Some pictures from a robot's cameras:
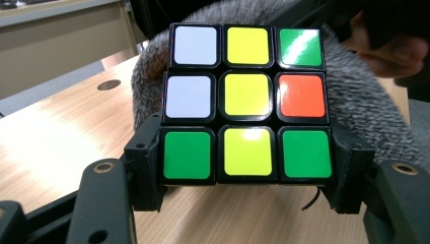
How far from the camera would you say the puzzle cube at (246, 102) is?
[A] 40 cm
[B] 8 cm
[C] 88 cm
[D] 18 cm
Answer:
B
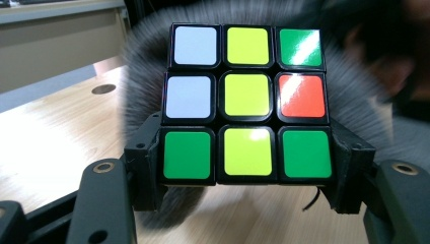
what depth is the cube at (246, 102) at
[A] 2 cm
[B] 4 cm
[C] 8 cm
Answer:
C
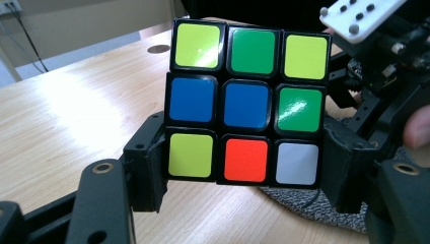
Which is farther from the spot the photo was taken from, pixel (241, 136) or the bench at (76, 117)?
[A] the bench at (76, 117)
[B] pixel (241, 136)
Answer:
A
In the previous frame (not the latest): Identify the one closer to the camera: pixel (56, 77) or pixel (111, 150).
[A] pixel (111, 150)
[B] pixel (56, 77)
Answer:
A
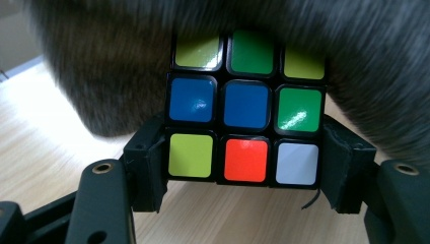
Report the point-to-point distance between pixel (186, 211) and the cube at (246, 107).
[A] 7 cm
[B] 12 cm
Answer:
B
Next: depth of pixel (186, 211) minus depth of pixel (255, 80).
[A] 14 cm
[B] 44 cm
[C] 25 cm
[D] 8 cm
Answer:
D
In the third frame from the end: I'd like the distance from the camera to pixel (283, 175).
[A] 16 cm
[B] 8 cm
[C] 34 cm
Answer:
B
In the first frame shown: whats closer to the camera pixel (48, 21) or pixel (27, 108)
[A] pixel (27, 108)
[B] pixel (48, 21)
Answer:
A
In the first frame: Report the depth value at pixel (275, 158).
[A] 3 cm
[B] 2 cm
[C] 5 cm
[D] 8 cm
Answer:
D
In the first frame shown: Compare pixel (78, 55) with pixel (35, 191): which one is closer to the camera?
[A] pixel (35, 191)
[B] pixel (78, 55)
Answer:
A
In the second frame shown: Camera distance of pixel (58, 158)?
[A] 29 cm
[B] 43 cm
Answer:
A
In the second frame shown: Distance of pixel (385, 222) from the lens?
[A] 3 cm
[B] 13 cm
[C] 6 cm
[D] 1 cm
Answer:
C
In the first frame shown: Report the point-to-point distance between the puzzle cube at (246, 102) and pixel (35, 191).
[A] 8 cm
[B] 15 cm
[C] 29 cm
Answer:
C
